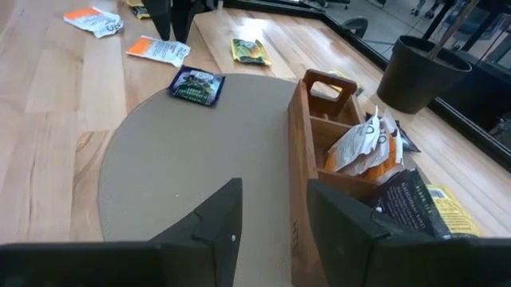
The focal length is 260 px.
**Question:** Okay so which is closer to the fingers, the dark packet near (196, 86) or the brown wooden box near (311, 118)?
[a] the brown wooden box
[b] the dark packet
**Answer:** [a] the brown wooden box

